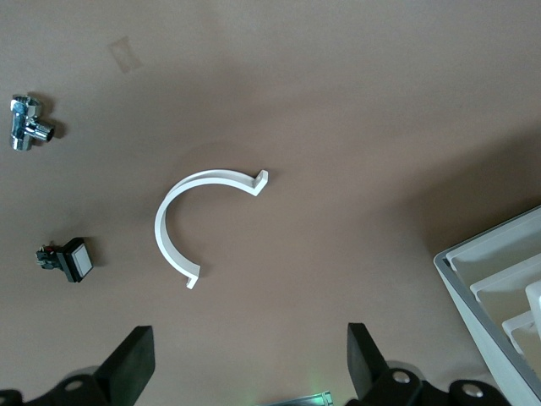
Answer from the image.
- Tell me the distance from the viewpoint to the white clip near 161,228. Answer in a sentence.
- It's 415 mm away.
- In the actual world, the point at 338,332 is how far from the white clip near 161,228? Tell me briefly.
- Estimated: 339 mm.
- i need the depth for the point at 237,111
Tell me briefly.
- 363 mm from the camera.
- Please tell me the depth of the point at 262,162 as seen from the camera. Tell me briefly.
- Maybe 395 mm.
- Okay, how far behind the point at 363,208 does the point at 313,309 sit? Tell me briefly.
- Around 85 mm, I think.
